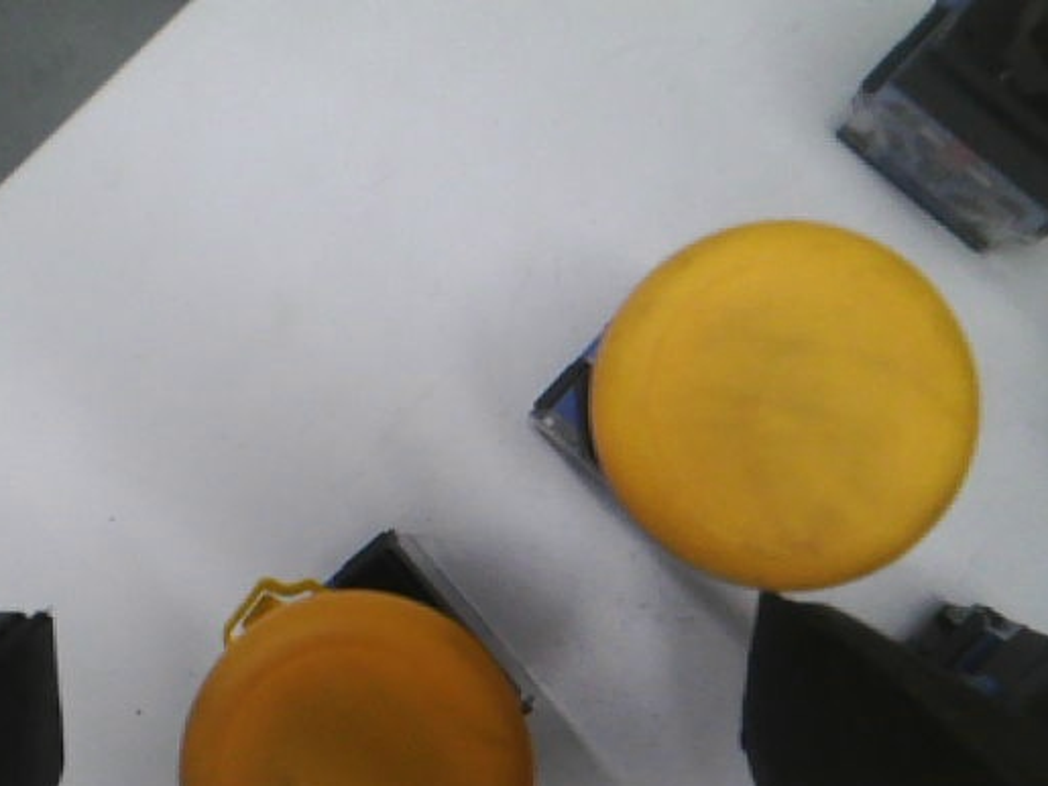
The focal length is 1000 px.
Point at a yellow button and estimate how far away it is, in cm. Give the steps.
Pixel: (788, 391)
Endpoints: (654, 271), (918, 536)
Span in pixels = √((918 - 654)² + (536 - 271)²) = 374 px
Actual span ≈ 3.7 cm
Distance from the camera = focal length · actual span / span in pixels = 1000 · 3.7 / 374 = 9.9 cm
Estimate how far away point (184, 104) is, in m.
0.185
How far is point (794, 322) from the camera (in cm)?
10.1
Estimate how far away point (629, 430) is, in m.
0.103
